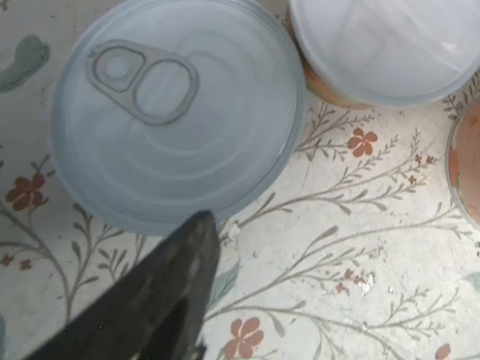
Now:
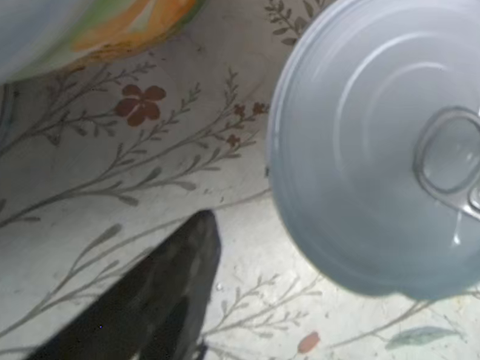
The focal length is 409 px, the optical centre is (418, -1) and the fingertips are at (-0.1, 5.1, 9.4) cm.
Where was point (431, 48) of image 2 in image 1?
out of view
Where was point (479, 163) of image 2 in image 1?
out of view
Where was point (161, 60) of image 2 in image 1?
[377, 115]
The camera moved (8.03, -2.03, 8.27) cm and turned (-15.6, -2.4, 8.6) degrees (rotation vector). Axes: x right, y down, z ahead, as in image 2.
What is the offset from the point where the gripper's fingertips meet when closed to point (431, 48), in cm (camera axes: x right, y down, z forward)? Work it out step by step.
In image 1: out of view, so can't triangulate
Depth by eye ≈ 10.1 cm
Right of the camera = (x − centre x) × depth / focal length = (431 − 418) × 10.1 / 409 = 0.3 cm
Down from the camera = (y − centre y) × depth / focal length = (48 − (-1)) × 10.1 / 409 = 1.2 cm
From the fingertips = (right, down, depth) − fingertips = (0.3, 1.2, 10.1) − (-0.1, 5.1, 9.4) = (0.4, -3.9, 0.7) cm
If I closed now, would that point be between the fingertips? no
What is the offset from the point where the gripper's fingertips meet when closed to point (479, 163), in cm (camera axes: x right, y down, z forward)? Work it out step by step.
In image 1: out of view, so can't triangulate
Depth by eye ≈ 10.4 cm
Right of the camera ≈ 1.5 cm
Down from the camera ≈ 3.9 cm
From the fingertips = (right, down, depth) − fingertips = (1.5, 3.9, 10.4) − (-0.1, 5.1, 9.4) = (1.6, -1.2, 1.0) cm
If I closed now, would that point be between the fingertips? maybe
